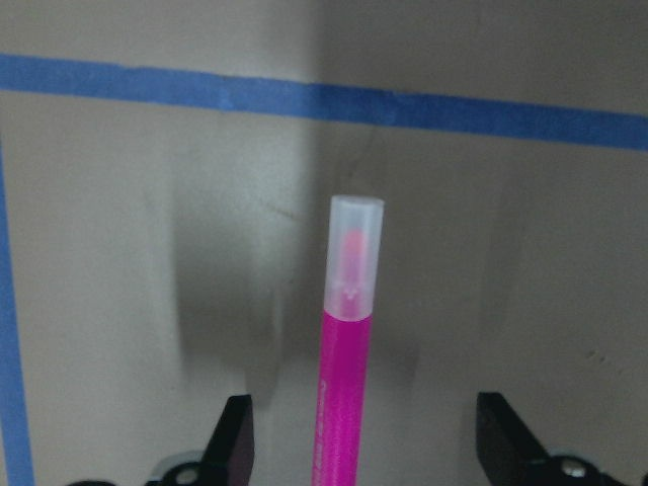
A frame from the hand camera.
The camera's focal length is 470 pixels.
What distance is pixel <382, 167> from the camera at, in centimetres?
14.4
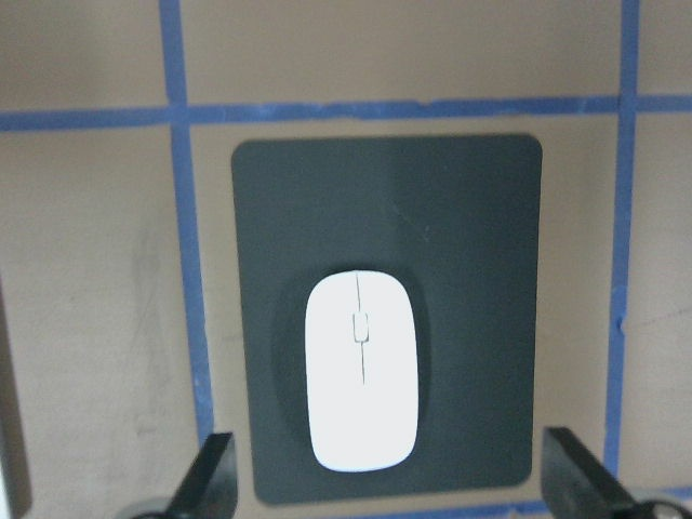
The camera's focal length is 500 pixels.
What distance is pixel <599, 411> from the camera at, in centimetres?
29.9
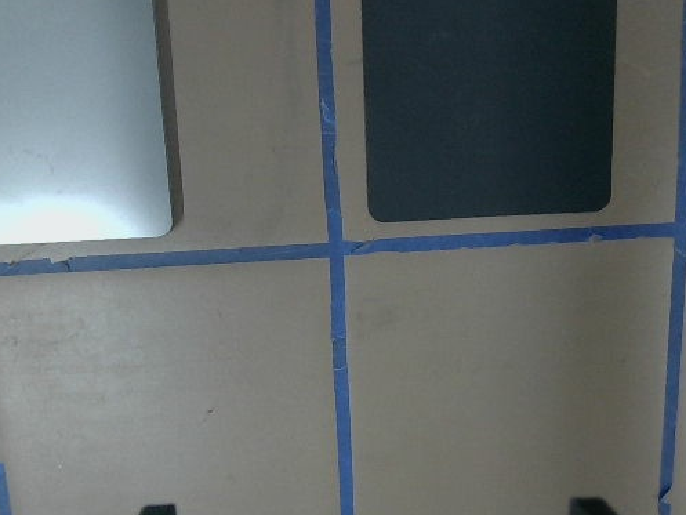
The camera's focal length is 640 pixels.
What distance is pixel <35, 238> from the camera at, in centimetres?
41.3
